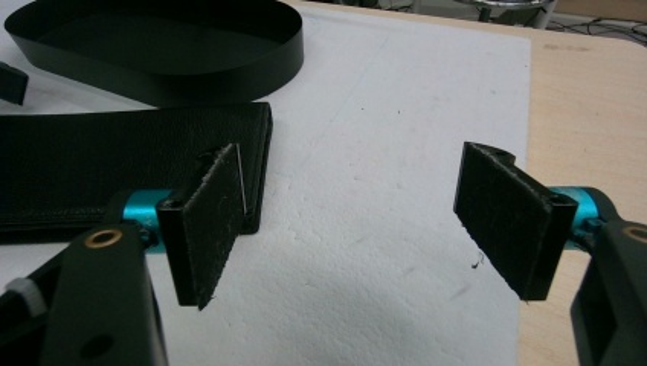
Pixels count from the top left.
The surface at <280, 105> — depth in centimetres? Tell me briefly. Its depth is about 24.0 cm.
Is the surface at <382, 264> more remote from the camera than the surface at <406, 101>? (yes/no) No.
Estimate the true distance between the surface at <58, 19> and the surface at <382, 264>. [centimetres] Tell me briefly. Roughly 42.7 cm in a straight line.
